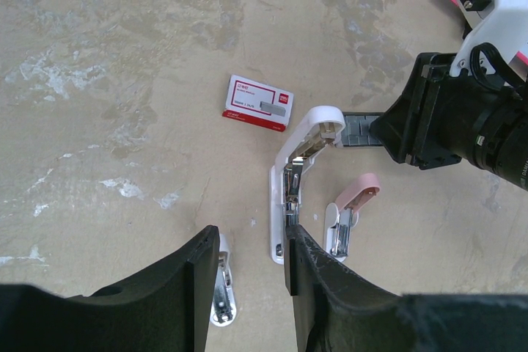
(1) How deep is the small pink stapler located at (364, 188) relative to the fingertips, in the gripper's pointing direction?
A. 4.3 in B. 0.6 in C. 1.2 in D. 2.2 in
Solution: A
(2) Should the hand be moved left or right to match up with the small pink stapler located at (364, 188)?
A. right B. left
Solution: A
